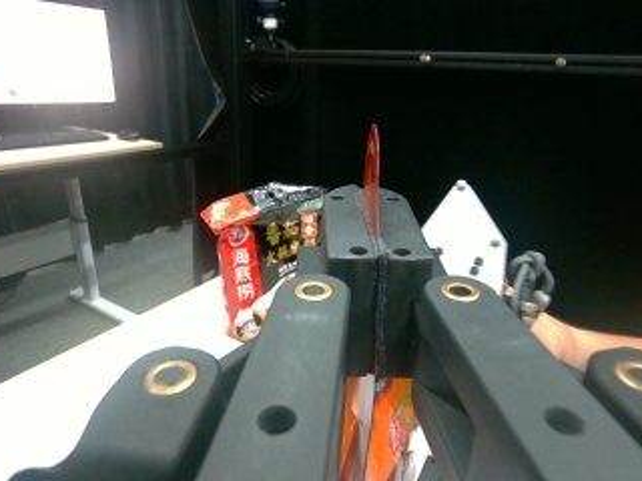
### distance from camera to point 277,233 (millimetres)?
About 495 millimetres from the camera.

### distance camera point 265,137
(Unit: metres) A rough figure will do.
About 1.51 metres.

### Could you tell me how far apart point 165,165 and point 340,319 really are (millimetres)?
~2697 millimetres

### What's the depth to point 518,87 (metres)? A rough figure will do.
Its depth is about 1.02 metres.

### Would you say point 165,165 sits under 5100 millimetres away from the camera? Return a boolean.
true

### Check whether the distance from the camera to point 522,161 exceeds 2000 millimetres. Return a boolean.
false

